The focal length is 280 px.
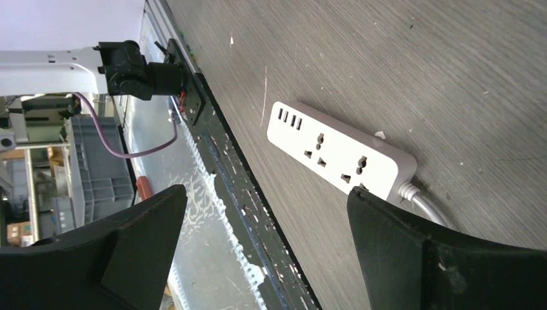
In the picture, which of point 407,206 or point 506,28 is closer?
point 506,28

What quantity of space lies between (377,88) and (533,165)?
12.2 cm

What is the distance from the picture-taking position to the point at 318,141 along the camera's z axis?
27.1cm

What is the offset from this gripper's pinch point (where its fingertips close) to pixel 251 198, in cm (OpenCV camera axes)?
(-2.5, 4.3, 27.7)

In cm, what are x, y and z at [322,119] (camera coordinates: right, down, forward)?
(5.2, -3.8, 27.4)

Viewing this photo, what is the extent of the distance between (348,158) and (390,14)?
12.5 cm

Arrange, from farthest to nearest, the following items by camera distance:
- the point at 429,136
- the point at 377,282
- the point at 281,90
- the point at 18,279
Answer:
1. the point at 281,90
2. the point at 429,136
3. the point at 377,282
4. the point at 18,279

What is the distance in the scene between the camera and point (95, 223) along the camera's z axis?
0.093 m

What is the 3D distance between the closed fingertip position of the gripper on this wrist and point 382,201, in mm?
60

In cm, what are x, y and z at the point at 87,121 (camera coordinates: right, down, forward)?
(-76.3, -15.6, 115.5)

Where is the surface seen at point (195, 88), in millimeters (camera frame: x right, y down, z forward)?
(-139, -130, 517)

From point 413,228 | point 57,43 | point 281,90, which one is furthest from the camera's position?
point 57,43

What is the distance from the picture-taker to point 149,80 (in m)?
0.496

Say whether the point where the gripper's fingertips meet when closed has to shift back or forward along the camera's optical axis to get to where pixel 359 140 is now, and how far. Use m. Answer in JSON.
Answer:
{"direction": "forward", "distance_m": 0.091}

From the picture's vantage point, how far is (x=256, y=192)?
1.358 ft

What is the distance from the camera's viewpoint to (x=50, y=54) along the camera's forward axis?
425 mm

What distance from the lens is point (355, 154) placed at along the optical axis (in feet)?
0.783

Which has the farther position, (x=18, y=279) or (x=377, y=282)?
(x=377, y=282)

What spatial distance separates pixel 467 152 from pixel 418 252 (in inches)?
6.32

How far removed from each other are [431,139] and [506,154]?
0.047 metres

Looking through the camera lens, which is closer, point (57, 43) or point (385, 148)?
point (385, 148)

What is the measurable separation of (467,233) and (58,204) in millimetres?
4052

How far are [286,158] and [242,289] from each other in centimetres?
26.3

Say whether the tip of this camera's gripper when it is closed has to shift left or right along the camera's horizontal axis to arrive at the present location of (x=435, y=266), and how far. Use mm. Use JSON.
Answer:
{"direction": "right", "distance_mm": 45}

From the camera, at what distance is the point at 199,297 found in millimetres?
639

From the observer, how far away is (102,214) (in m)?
1.097

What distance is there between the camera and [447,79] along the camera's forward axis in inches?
8.03
